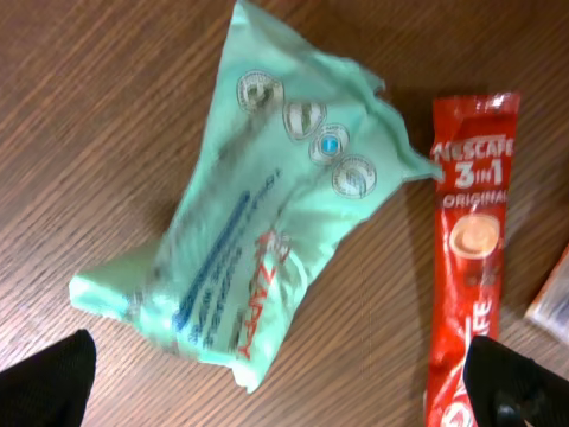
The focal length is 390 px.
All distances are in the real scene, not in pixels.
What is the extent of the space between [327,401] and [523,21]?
0.170 metres

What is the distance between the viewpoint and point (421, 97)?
0.145 meters

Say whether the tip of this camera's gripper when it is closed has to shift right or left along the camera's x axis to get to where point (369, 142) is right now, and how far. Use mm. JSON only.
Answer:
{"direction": "right", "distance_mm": 29}

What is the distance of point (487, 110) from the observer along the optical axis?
0.428 ft

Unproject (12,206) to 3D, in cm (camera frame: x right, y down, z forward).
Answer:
(-10.9, -0.3, 15.2)

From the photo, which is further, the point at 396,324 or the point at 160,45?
the point at 396,324

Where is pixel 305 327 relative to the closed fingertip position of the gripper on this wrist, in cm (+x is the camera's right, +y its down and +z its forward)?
(1.0, 1.4, 6.8)

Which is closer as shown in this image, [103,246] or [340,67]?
[340,67]

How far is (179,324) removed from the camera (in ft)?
0.393

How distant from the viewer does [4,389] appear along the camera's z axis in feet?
0.213

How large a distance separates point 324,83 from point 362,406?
136mm

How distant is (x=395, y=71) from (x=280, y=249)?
0.079 m

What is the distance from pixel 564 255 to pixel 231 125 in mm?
138

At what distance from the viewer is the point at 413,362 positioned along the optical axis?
16.6 cm

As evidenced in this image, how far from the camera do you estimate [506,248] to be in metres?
0.157

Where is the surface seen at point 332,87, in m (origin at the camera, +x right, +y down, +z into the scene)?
(0.015, -0.041, 0.123)

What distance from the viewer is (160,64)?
0.467 ft

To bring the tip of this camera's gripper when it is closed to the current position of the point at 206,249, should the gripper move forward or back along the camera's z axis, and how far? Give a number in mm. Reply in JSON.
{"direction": "forward", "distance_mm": 28}

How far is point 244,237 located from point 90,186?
71mm

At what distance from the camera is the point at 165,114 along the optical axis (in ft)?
0.478

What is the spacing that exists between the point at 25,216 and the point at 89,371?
90 mm

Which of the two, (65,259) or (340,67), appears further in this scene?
(65,259)

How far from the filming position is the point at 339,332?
0.163 meters

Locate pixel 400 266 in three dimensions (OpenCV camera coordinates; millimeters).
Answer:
(47, 22, 158)

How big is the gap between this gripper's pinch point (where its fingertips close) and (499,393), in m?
0.049
